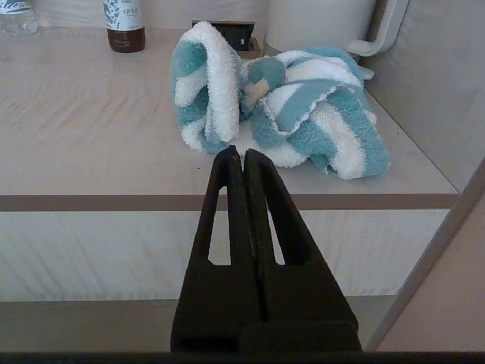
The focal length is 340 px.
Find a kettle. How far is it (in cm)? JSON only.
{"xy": [318, 11], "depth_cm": 42.1}
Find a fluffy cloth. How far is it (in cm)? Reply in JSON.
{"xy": [278, 105], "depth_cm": 32.3}
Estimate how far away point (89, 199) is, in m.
0.313
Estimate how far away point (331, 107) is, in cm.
31.7
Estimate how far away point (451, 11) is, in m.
0.326
